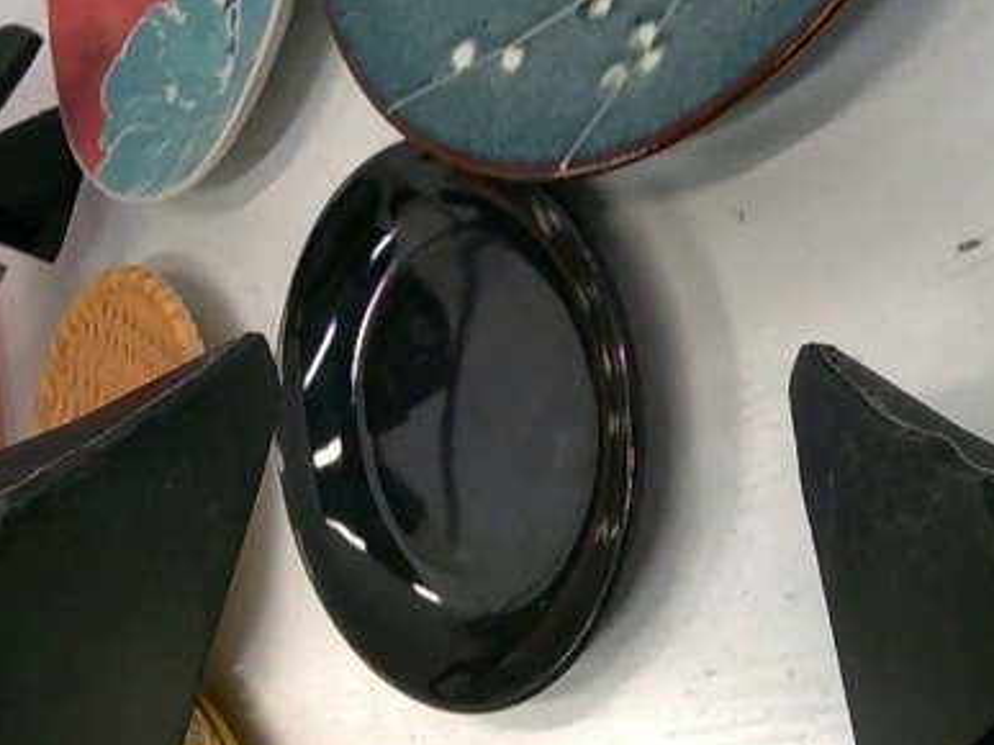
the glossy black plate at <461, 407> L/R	left
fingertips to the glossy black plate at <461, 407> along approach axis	61 mm
